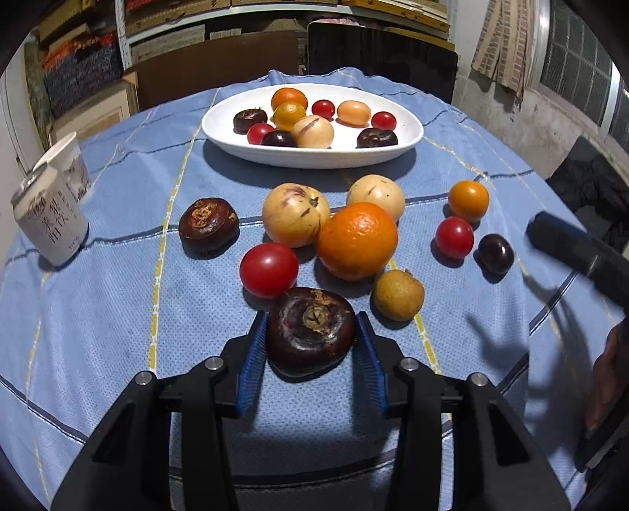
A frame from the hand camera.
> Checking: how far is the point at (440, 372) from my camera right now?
0.110 meters
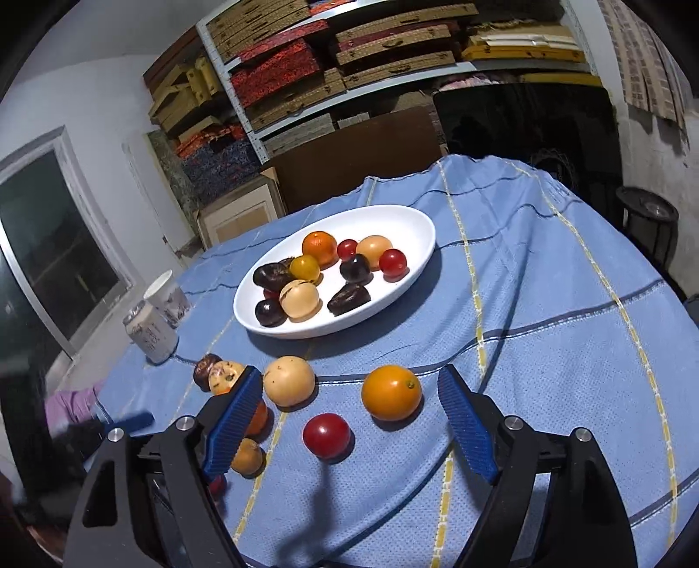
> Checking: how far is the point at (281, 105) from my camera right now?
1.048 meters
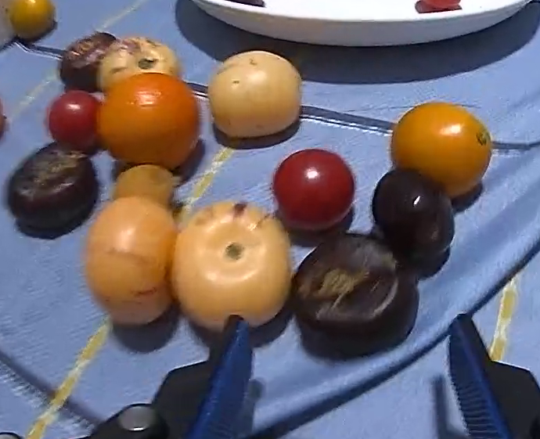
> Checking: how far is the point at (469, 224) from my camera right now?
0.168 meters
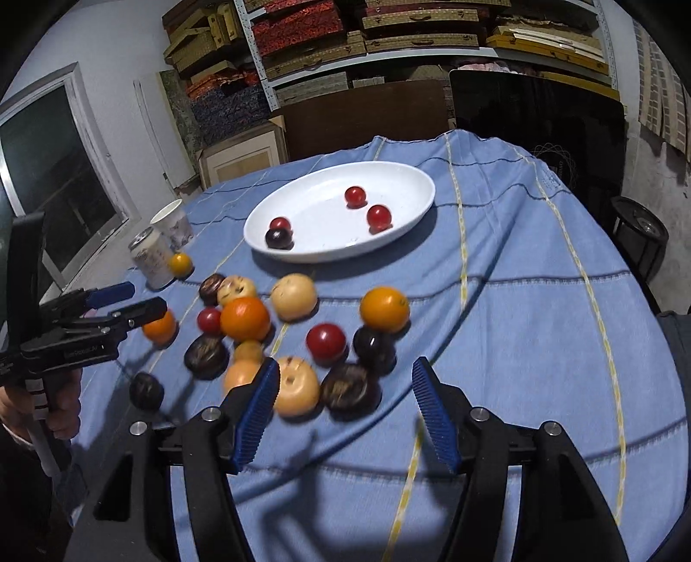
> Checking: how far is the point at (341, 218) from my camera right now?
0.341 meters
